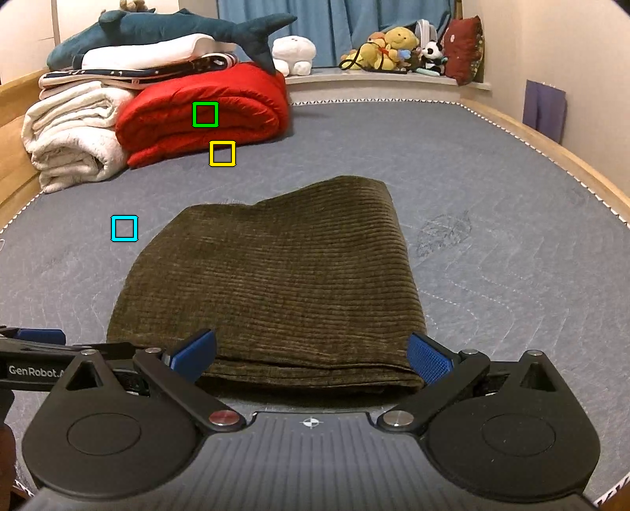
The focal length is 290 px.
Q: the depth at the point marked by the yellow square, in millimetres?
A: 799 mm
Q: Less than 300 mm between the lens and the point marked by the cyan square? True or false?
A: False
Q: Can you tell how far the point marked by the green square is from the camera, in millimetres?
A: 743 mm
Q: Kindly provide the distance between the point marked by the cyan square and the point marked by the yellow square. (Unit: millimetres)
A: 401 mm
